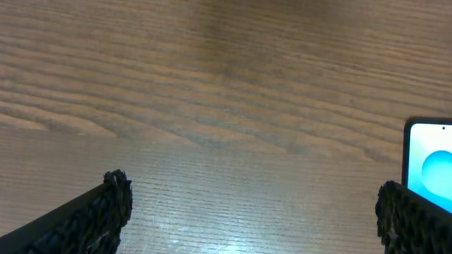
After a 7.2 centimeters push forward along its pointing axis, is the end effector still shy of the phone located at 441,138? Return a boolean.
True
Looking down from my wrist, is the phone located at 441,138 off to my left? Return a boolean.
False
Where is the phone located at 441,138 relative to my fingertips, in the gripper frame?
19.0 centimeters to the right, 8.5 centimeters down, 16.3 centimeters forward
